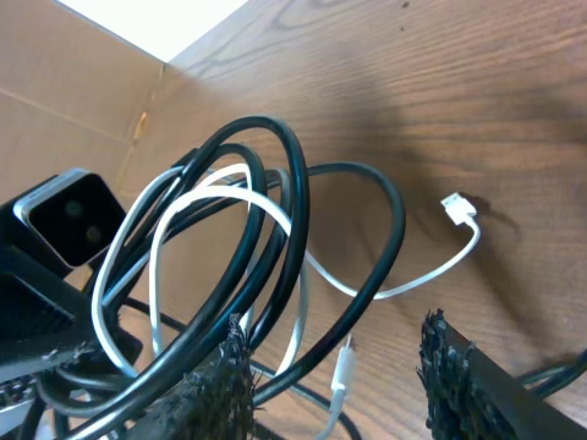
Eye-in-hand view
What's the camera depth reading for the spot at pixel x=16, y=289 (cm)? Round it. 16 cm
Find a can and give the pixel. Not in the image
Distance from camera to the spot at pixel x=204, y=29: does it exceed 40 cm? Yes
Find a small white plug and give the pixel. x=457, y=209
